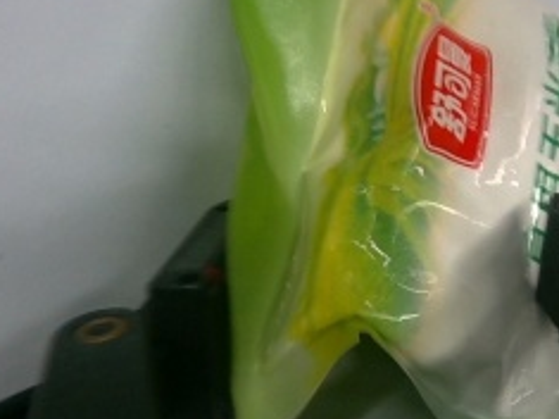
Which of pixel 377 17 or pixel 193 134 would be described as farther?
pixel 193 134

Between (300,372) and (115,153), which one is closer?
(300,372)

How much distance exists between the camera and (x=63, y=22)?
128mm

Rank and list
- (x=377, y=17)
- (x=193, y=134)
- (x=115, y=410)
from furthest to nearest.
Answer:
(x=193, y=134), (x=377, y=17), (x=115, y=410)

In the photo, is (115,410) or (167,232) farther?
(167,232)

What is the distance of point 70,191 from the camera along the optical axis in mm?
108

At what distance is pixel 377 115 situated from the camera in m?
0.09

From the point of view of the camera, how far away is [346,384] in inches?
4.08

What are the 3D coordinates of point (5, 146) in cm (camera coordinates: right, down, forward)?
(-5.2, -1.2, 10.9)

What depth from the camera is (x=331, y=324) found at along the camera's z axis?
7.7 centimetres

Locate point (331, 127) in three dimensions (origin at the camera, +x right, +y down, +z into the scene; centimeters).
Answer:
(0.9, -1.3, 8.3)

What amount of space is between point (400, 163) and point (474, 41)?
0.180 feet

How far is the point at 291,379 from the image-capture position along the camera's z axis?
77 mm

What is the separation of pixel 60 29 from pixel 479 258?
106mm

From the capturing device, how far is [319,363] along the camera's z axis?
0.08m

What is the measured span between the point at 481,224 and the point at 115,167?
2.94 inches

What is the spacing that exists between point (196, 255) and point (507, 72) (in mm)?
85

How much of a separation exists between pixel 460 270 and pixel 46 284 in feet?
0.24

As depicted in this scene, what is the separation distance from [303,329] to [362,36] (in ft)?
0.18

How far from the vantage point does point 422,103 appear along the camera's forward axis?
0.317ft

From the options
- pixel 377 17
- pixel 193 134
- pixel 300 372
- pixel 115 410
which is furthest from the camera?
pixel 193 134

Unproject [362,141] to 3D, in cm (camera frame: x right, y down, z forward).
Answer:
(1.4, -1.1, 8.6)

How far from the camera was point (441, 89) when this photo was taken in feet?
0.35
